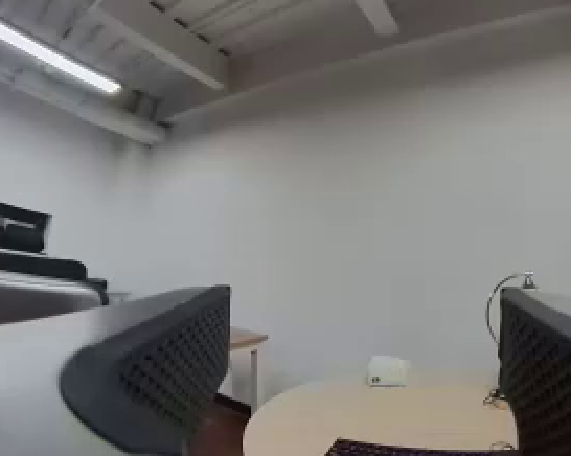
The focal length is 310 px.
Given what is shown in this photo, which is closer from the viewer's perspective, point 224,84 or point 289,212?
point 289,212

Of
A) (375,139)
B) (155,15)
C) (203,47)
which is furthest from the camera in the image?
(203,47)

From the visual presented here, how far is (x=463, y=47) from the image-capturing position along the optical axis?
155.7cm

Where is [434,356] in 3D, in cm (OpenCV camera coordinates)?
(73.9, 72.0, 158.6)

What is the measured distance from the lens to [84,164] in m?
3.542

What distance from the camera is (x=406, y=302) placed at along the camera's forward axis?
170.3 centimetres

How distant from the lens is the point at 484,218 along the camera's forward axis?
1466 millimetres

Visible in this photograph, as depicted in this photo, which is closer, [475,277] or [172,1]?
[475,277]

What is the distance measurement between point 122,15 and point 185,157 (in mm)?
1511

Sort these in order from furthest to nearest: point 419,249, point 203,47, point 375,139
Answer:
point 203,47
point 375,139
point 419,249

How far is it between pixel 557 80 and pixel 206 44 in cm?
279.9

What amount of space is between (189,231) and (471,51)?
2.722 meters

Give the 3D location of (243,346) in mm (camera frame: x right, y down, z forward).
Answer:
(-240, 656, 1842)

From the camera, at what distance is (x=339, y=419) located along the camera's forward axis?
3.037 feet

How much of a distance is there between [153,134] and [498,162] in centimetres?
348.7

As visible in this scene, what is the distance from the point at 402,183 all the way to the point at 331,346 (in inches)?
42.58

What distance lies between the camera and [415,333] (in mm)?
1660

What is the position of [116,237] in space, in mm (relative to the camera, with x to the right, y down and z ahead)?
(-2053, 191, 3887)

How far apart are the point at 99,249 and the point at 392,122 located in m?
3.825

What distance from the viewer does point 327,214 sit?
81.91 inches

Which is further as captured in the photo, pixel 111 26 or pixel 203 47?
pixel 203 47

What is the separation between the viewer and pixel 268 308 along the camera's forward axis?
90.51 inches

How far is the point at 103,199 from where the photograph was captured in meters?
3.758
